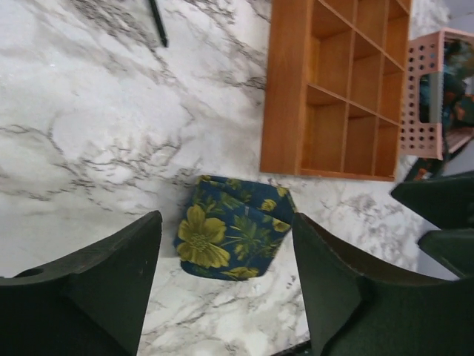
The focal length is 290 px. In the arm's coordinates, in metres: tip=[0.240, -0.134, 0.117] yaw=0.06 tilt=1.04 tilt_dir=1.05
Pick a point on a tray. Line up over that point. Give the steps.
Tray: at (285, 89)
Spot straight below the gripper: (139, 199)
Offset right in the image ~ 0.140 m
Offset up in the image ~ 0.101 m
Image right, in the arm's axes = (cos(yaw), sin(yaw)) = (cos(0.06), sin(0.06)) = (0.998, 0.060)
Image up, in the arm's axes = (-sin(yaw), cos(yaw)) = (-0.060, 0.998)
Move = offset right * image right + offset up * image up = 0.140 * (0.998, 0.060) + 0.101 * (-0.060, 0.998) = (0.134, 0.109) m
Goal = tip + move = (0.240, -0.134) + (0.134, 0.109) = (0.374, -0.025) m
Length of the move = sqrt(0.134**2 + 0.109**2) = 0.173 m
Lined up before moving (within 0.02 m)? 0.173 >= 0.02, so no
